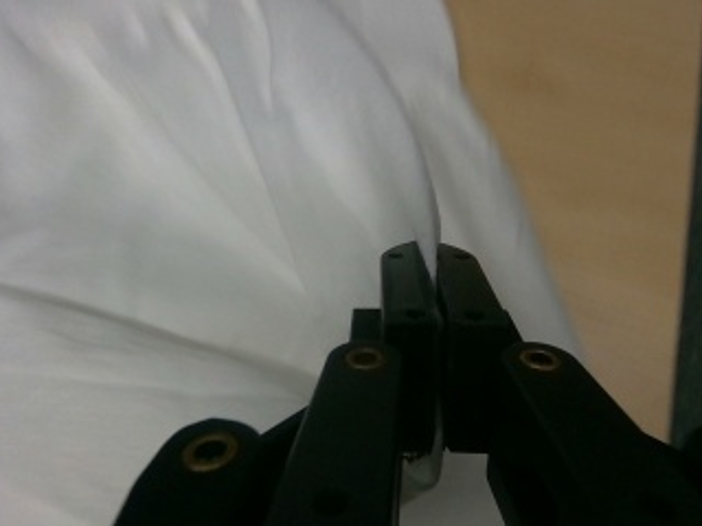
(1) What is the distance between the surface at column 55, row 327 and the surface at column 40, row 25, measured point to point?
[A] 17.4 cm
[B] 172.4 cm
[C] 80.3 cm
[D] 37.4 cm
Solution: A
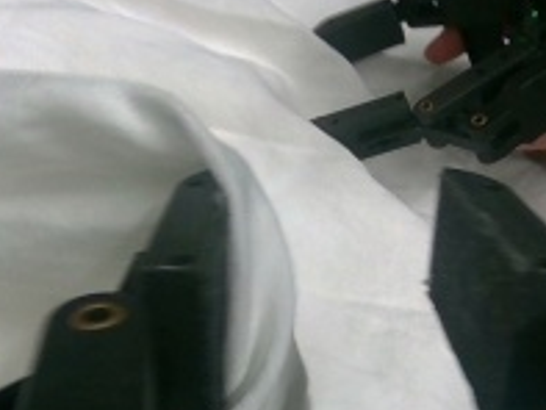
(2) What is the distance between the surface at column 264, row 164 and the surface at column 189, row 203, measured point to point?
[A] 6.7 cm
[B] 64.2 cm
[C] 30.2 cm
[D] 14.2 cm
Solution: D
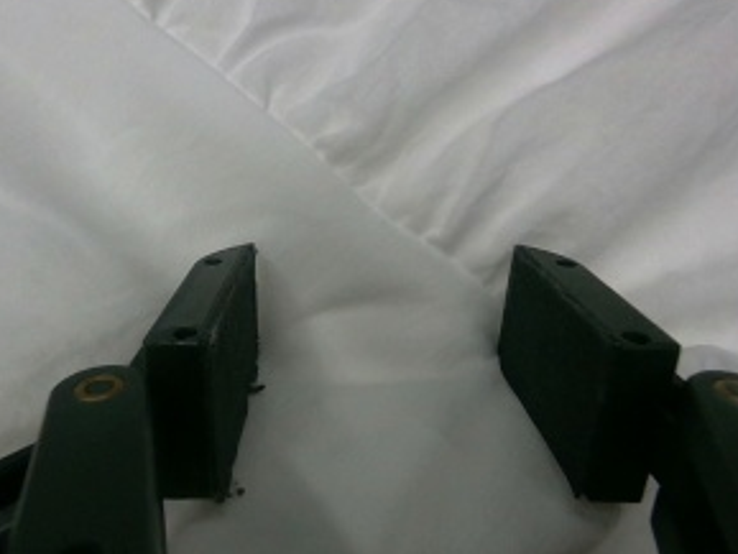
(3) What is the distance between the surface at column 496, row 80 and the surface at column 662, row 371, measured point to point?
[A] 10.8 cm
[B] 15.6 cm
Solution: A
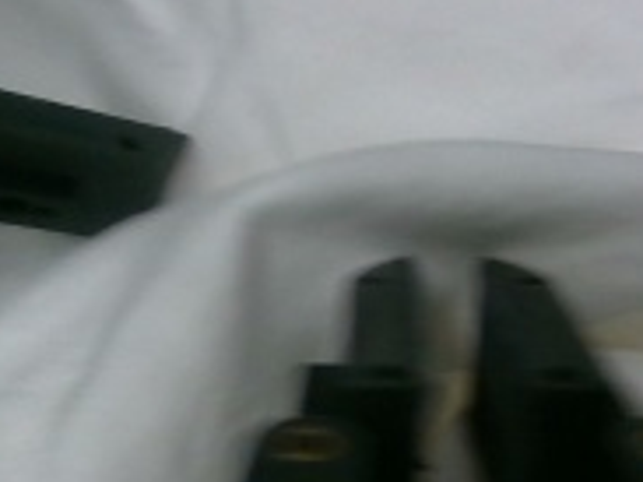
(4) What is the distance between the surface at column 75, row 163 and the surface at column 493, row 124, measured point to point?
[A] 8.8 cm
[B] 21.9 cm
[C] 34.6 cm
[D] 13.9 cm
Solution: A
